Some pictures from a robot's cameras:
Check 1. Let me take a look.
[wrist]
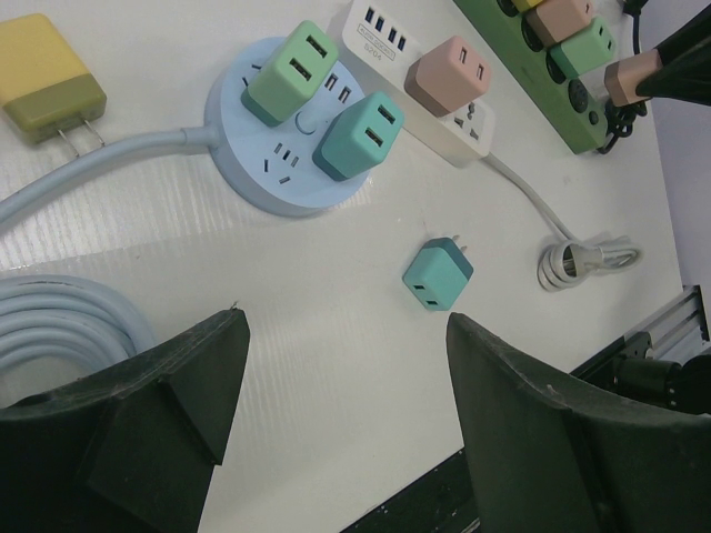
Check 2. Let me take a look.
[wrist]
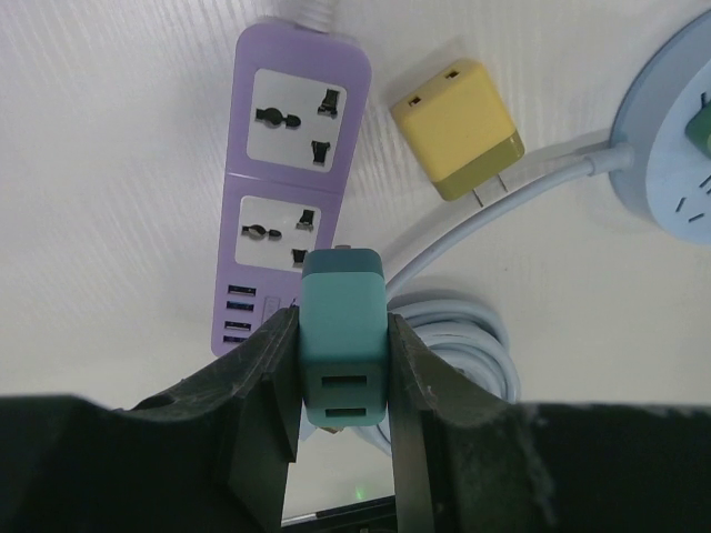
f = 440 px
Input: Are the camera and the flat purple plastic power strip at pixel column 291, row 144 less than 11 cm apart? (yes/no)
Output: no
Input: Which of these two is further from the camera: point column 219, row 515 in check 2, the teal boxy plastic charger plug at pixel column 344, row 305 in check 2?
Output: Of point column 219, row 515 in check 2 and the teal boxy plastic charger plug at pixel column 344, row 305 in check 2, the one farther from the camera is the teal boxy plastic charger plug at pixel column 344, row 305 in check 2.
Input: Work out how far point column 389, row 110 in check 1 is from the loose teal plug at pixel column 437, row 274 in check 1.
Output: The distance separating point column 389, row 110 in check 1 and the loose teal plug at pixel column 437, row 274 in check 1 is roughly 13.0 cm.
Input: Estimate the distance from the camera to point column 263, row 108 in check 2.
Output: From the look of it, point column 263, row 108 in check 2 is 16.1 cm from the camera.
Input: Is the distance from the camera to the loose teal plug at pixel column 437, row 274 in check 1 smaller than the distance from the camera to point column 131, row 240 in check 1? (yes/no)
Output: no
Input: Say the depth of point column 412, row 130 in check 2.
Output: Point column 412, row 130 in check 2 has a depth from the camera of 17.6 cm.
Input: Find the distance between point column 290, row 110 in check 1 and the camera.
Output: Point column 290, row 110 in check 1 sits 23.2 cm from the camera.
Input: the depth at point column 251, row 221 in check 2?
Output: Relative to the camera, point column 251, row 221 in check 2 sits at a depth of 18.5 cm.
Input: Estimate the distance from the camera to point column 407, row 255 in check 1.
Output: The depth of point column 407, row 255 in check 1 is 34.5 cm.
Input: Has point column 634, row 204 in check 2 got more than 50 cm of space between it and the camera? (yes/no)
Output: no
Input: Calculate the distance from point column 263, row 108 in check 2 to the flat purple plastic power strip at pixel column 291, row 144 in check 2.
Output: The estimated distance from the flat purple plastic power strip at pixel column 291, row 144 in check 2 to point column 263, row 108 in check 2 is 1.7 cm.
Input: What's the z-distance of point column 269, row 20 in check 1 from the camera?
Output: Point column 269, row 20 in check 1 sits 29.0 cm from the camera.
